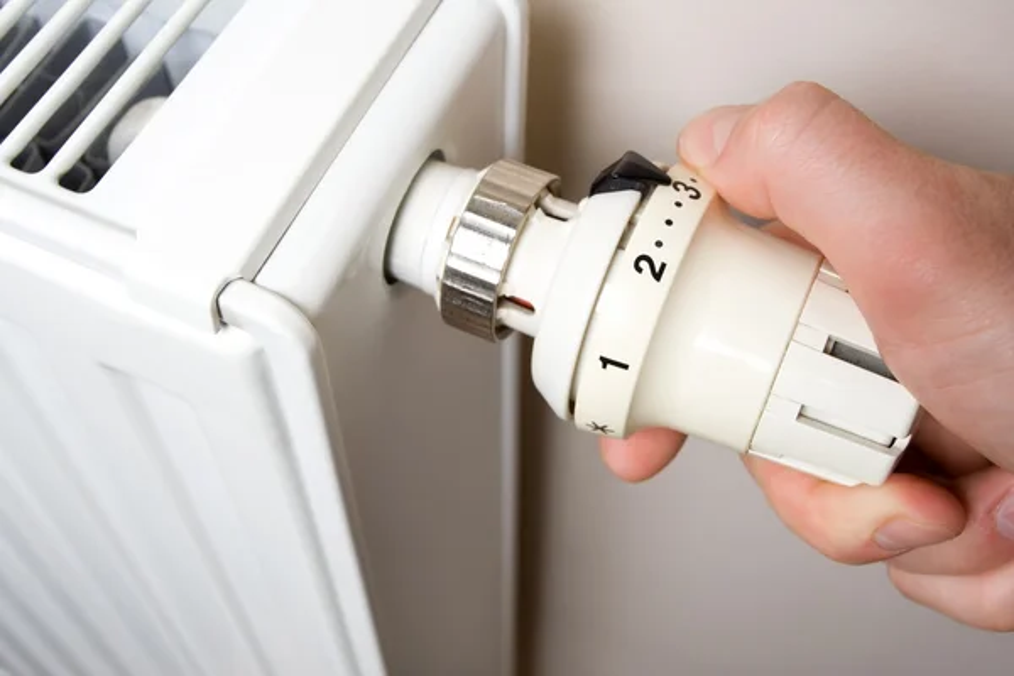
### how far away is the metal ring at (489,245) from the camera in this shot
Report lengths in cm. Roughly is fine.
approximately 30 centimetres

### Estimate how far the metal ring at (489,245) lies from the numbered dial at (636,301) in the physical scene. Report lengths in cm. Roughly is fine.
approximately 3 centimetres

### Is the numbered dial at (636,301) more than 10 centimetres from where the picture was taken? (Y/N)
Y

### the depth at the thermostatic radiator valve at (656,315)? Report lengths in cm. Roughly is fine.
approximately 29 centimetres

